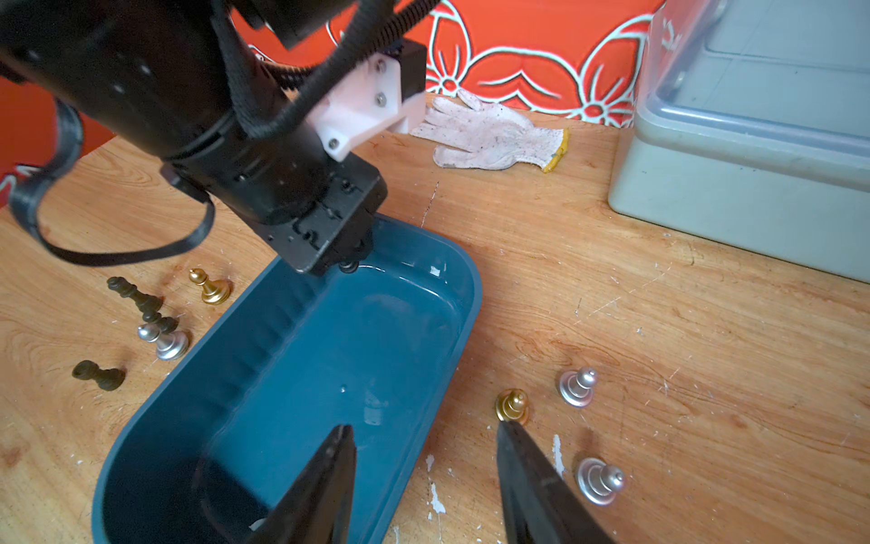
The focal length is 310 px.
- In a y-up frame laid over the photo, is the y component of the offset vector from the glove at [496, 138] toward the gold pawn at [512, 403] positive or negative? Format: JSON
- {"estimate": "negative"}
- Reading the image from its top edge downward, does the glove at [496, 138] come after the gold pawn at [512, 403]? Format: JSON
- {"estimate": "no"}
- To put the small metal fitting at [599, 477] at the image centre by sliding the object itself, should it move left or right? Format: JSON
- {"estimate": "left"}
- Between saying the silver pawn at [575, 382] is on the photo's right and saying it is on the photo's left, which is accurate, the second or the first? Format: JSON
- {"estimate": "the first"}
